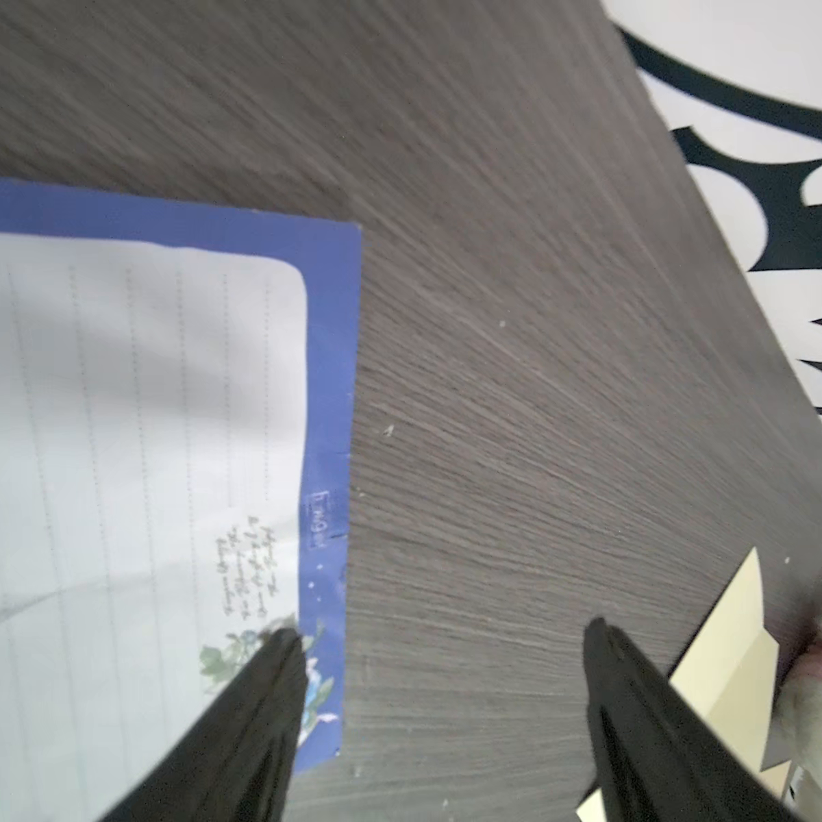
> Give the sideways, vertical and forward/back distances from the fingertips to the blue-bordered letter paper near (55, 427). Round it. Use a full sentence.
Measured from the fingertips in the gripper frame, the blue-bordered letter paper near (55, 427) lies 8cm to the left, 4cm up and 2cm forward.
